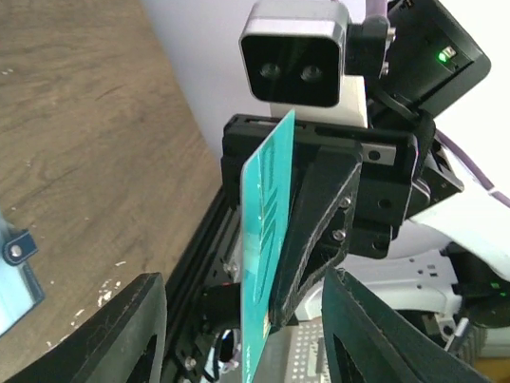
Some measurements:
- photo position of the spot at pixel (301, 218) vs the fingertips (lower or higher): higher
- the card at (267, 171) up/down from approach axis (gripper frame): 23 millimetres up
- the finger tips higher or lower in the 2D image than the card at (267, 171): lower
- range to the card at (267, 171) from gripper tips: 34 millimetres
